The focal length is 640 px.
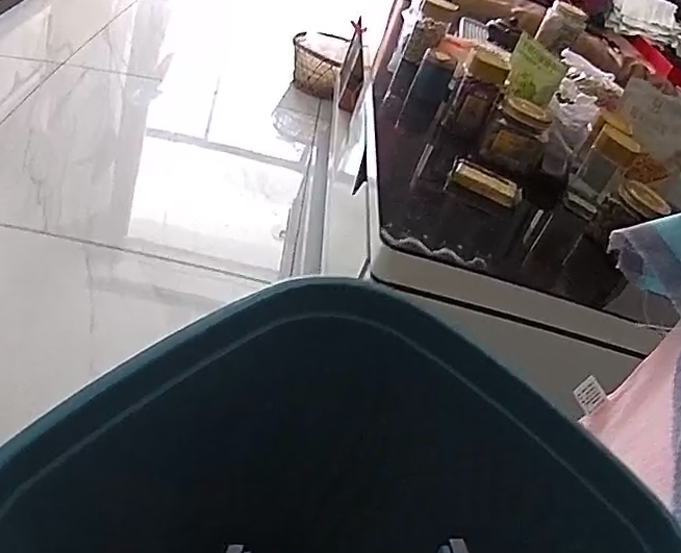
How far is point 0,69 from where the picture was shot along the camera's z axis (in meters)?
1.575

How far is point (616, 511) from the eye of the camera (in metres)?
0.177

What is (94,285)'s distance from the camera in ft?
3.466

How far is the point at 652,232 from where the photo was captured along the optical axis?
1.268 ft

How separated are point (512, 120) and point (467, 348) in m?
0.771

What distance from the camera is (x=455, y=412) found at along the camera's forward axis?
0.667 feet

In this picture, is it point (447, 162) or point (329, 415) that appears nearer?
point (329, 415)

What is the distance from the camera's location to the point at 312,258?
129.3cm

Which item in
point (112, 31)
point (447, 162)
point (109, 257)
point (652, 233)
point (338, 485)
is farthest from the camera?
point (112, 31)

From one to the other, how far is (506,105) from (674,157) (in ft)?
0.989

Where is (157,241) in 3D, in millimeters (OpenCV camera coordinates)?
(-351, -76, 1196)

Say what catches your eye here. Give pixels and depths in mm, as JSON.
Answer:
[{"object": "bin", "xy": [91, 456], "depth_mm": 157}]

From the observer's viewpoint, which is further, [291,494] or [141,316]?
[141,316]

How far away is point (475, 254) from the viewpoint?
730 millimetres

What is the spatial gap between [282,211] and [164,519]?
3.979 feet

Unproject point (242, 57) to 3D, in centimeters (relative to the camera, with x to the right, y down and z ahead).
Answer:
(-31.6, -72.2, 197.9)

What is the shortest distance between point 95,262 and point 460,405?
102.4cm

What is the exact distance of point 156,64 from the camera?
1.795m
